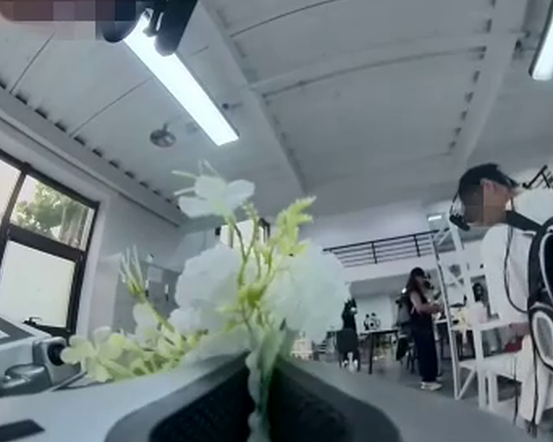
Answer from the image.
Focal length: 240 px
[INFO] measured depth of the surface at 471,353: 2.1m
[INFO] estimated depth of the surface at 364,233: 4.6m
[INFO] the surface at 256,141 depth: 2.4m
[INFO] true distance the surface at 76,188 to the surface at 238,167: 1.9m
